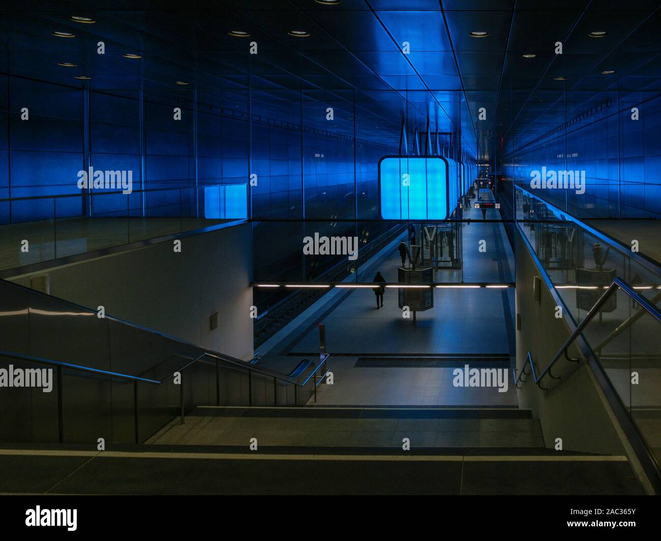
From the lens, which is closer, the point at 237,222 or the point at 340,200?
the point at 237,222

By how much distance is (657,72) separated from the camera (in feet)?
47.4

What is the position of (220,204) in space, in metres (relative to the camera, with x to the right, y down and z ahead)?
(-2.41, -1.44, 16.31)

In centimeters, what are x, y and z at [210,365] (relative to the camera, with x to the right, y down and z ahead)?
(-161, 128, 1002)

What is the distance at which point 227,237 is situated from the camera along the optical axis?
16188mm

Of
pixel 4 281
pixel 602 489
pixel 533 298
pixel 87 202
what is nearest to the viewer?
pixel 602 489

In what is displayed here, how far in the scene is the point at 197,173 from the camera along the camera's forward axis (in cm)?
1836

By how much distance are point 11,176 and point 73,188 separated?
6.90ft

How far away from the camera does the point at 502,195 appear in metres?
27.0

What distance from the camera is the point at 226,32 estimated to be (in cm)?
996

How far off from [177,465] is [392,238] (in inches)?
567

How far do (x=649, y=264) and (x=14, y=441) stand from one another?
454 cm

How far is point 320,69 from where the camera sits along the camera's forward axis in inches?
545

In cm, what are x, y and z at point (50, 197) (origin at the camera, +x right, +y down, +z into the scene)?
(-372, -97, 991)

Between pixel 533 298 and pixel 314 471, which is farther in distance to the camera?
pixel 533 298

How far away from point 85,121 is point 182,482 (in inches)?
526

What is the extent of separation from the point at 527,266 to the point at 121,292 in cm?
714

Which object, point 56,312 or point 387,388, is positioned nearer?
point 56,312

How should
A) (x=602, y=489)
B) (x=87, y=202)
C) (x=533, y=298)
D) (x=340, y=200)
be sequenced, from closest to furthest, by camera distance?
1. (x=602, y=489)
2. (x=533, y=298)
3. (x=87, y=202)
4. (x=340, y=200)

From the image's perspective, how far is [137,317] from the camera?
458 inches

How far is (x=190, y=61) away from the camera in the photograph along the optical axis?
12.4 meters

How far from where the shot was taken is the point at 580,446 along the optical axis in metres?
5.39

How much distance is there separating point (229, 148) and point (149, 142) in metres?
2.48
